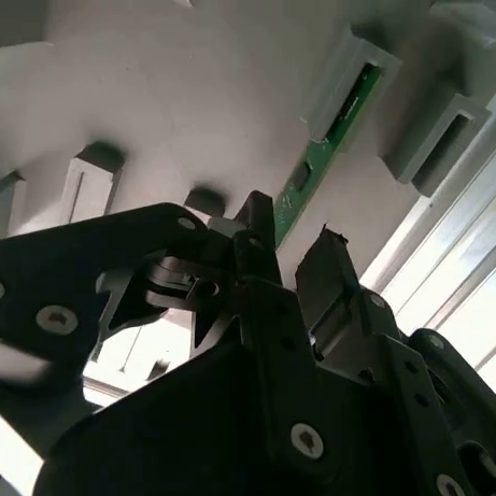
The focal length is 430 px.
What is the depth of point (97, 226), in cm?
9.7
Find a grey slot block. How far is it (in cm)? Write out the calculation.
Location: (355, 51)
Edges: (313, 140), (375, 44)
Apparent size = √((375 - 313)² + (140 - 44)²) = 114 px
Physical size ≈ 3.6 cm
Distance from the camera = focal length × physical size / apparent size = 430 × 3.6 / 114 = 13.6 cm
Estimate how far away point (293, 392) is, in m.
0.072
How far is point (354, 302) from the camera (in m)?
0.122
